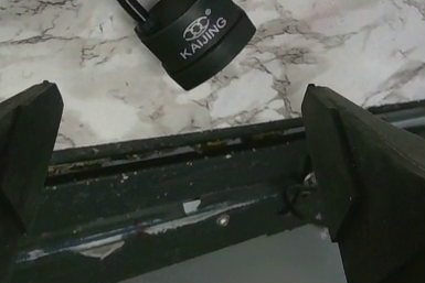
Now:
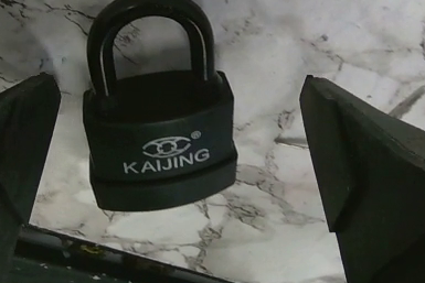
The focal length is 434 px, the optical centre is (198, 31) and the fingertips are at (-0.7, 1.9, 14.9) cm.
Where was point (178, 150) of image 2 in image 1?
[204, 26]
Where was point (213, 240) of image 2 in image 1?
[286, 88]
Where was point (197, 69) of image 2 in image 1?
out of view
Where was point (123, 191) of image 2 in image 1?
[191, 69]
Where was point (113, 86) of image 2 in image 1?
[146, 14]
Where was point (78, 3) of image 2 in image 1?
out of view
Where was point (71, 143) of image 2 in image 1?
[149, 68]
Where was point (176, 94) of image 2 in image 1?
out of view
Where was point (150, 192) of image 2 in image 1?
[207, 61]
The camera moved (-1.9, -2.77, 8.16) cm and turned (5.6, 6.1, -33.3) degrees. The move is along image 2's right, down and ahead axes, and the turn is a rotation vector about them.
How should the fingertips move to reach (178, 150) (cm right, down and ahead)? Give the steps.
Same point in image 1: (204, 26)
Lens distortion: small
Corrected for the turn = (204, 26) rotated by (-5.6, -6.1, 33.3) degrees = (150, 57)
Disparity in y = 57 - 150 = -93 px
Pixels from centre = 57 - 31 = 26 px
Depth = (focal length * move down - pixels from centre * move ahead) / disparity = (434 * (-2.77) - 26 * 8.16) / (-93) = (-1202.18 - 212.16) / (-93) = -1414.34 / (-93) = 15.2 cm
Right of the camera = (x - centre x) * depth / focal length = (178 - 198) * 15.2 / 434 = -0.7 cm
Down from the camera = (y - centre y) * depth / focal length = (150 - 31) * 15.2 / 434 = 4.2 cm
From the fingertips = (right, down, depth) - fingertips = (-0.7, 4.2, 15.2) - (-0.7, 1.9, 14.9) = (0.0, 2.3, 0.3) cm
Between the fingers? maybe
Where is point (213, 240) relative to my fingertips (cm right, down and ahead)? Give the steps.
Same point in image 1: (286, 88)
Lens distortion: small
Corrected for the turn = (286, 88) rotated by (-5.6, -6.1, 33.3) degrees = (185, 155)
Disparity in y = 155 - 240 = -85 px
Pixels from centre = 155 - 31 = 124 px
Depth = (focal length * move down - pixels from centre * move ahead) / disparity = (434 * (-2.77) - 124 * 8.16) / (-85) = (-1202.18 - 1011.84) / (-85) = -2214.02 / (-85) = 26.0 cm
Right of the camera = (x - centre x) * depth / focal length = (213 - 198) * 26.0 / 434 = 0.9 cm
Down from the camera = (y - centre y) * depth / focal length = (240 - 31) * 26.0 / 434 = 12.5 cm
From the fingertips = (right, down, depth) - fingertips = (0.9, 12.5, 26.0) - (-0.7, 1.9, 14.9) = (1.6, 10.6, 11.1) cm
Between the fingers? no
